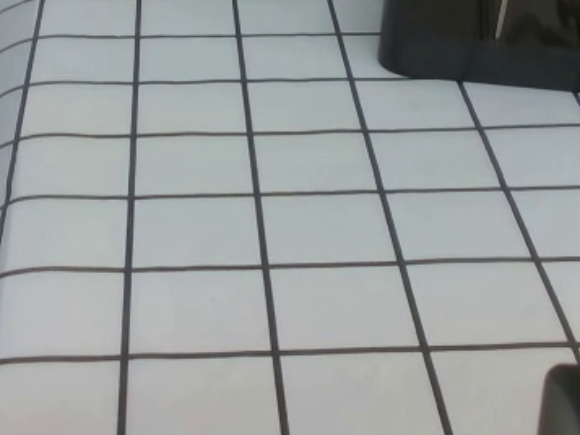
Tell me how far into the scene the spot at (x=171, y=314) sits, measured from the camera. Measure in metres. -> 0.327 metres
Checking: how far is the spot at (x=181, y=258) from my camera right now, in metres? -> 0.347 metres
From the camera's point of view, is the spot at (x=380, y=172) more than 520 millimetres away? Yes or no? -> No
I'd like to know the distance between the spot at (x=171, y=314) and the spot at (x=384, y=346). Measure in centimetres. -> 7.1 centimetres
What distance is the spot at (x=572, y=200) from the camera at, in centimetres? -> 38.5 centimetres
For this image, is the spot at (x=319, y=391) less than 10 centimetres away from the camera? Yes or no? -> No
